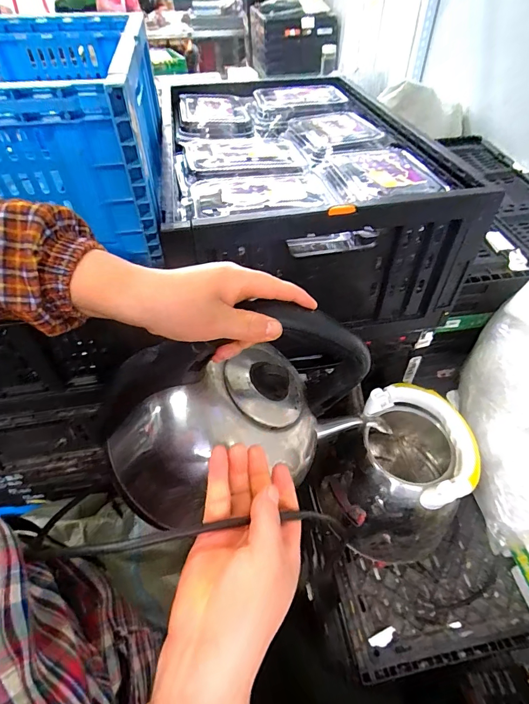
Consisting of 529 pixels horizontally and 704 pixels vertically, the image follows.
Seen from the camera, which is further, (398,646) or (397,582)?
(397,582)

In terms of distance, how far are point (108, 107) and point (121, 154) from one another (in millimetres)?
38

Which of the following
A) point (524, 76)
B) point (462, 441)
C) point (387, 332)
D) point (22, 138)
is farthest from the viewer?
point (524, 76)

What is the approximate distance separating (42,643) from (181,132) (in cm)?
72.4

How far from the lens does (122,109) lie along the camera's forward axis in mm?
328

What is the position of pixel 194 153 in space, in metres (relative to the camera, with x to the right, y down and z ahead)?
(-0.114, -0.323, 0.609)

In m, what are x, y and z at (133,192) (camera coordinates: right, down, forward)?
(-0.134, -0.164, 0.385)

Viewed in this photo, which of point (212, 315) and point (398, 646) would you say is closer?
point (212, 315)

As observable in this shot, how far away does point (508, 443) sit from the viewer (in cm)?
56.1

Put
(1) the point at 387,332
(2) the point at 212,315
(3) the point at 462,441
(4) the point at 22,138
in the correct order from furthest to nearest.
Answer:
(1) the point at 387,332, (3) the point at 462,441, (4) the point at 22,138, (2) the point at 212,315

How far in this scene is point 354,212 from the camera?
416 millimetres

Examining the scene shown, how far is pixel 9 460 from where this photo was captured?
71.0 cm

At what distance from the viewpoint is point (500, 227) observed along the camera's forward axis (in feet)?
2.347

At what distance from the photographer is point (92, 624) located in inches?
13.66

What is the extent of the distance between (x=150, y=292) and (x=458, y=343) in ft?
2.153

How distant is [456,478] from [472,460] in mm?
41

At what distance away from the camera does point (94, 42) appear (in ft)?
1.912

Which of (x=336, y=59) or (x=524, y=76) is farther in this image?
(x=336, y=59)

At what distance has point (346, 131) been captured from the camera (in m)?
0.633

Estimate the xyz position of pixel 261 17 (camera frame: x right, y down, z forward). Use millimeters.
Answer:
(-16, -1749, 1959)

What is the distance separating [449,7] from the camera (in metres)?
1.027

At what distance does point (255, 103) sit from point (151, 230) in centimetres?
49.7

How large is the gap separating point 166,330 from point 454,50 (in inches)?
49.30
